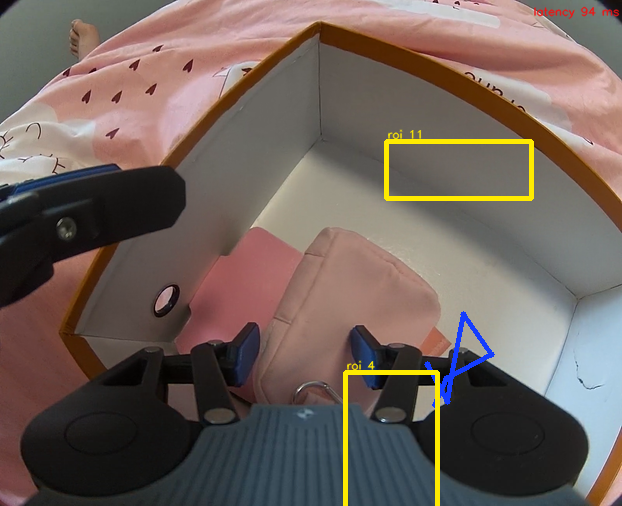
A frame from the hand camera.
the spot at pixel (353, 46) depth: 13.9 centimeters
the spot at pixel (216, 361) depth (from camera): 8.4 centimeters
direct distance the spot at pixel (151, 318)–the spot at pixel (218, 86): 20.7 centimeters
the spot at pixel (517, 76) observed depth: 22.2 centimeters
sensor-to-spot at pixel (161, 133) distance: 22.2 centimeters
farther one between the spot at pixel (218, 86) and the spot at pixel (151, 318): the spot at pixel (218, 86)
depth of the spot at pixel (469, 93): 12.4 centimeters
